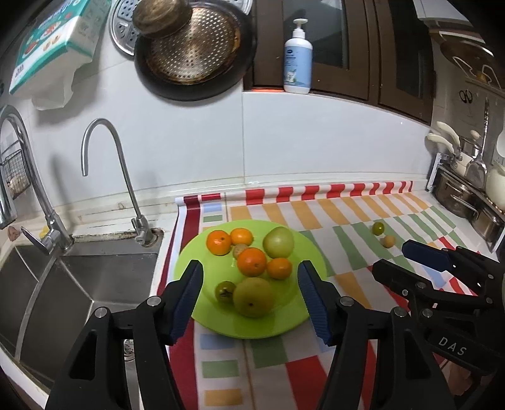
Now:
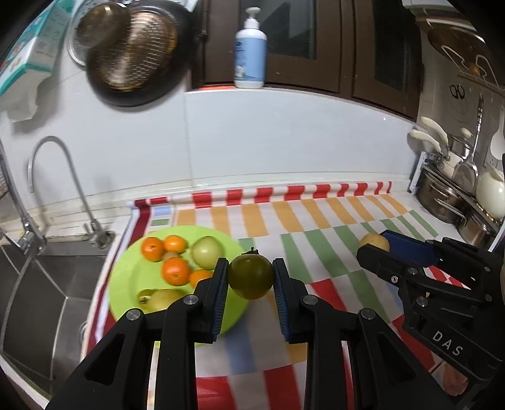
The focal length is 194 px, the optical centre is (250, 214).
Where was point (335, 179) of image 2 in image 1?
[368, 179]
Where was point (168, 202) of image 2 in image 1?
[220, 198]
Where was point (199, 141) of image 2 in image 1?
[254, 140]
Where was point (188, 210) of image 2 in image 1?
[240, 207]
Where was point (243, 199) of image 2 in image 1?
[291, 196]
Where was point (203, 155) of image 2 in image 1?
[257, 153]
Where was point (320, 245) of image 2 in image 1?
[366, 236]
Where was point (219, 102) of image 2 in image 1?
[274, 103]
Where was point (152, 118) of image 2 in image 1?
[208, 114]
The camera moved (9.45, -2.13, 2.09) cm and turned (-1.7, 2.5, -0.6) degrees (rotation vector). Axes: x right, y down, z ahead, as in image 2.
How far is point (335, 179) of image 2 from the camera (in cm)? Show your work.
Match in image 1: (368, 179)
Lens distortion: too large to triangulate
Depth ≈ 46.4 cm
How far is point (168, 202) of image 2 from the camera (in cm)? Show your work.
Match in image 1: (220, 198)
Lens distortion: too large to triangulate
Depth ≈ 39.2 cm
